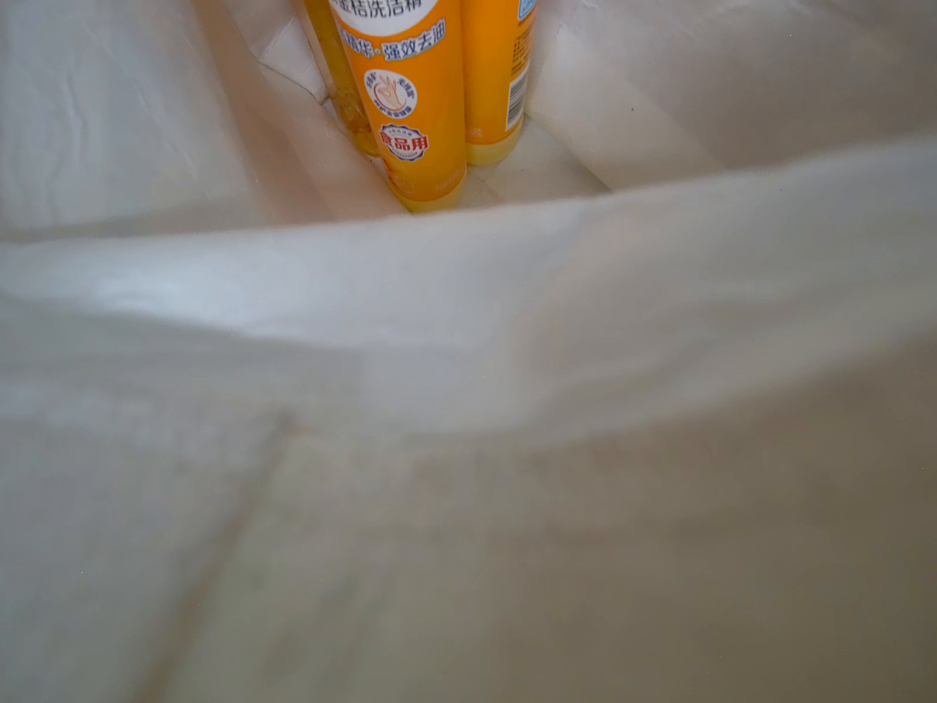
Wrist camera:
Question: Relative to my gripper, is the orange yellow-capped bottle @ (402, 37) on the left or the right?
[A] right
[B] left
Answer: B

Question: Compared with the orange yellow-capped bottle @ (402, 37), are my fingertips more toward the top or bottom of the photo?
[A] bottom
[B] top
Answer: A

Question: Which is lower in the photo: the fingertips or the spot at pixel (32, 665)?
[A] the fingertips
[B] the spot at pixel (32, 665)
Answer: B

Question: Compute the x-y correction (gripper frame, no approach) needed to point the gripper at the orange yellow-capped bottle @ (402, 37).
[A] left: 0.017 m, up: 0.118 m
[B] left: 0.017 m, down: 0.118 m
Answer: A

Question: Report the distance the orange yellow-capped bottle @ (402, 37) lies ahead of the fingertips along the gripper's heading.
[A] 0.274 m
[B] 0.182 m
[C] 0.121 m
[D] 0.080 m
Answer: C

